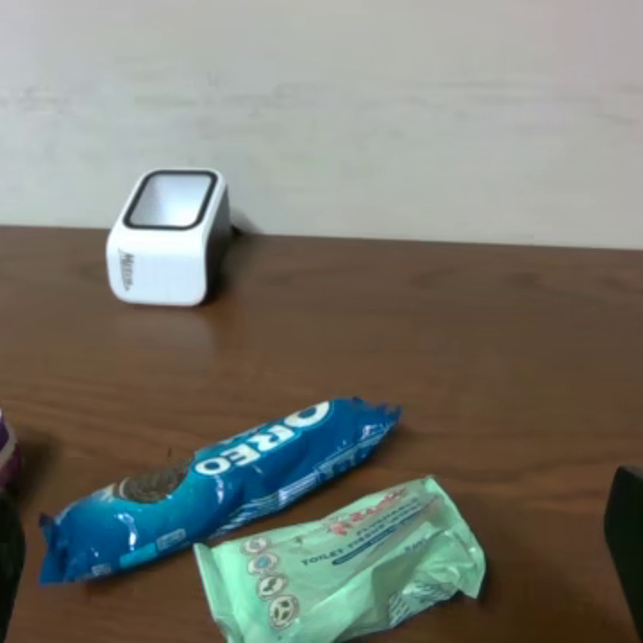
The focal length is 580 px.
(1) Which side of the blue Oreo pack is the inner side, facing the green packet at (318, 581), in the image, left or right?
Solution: Right.
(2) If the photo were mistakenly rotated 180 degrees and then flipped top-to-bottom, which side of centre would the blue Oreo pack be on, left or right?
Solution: Right.
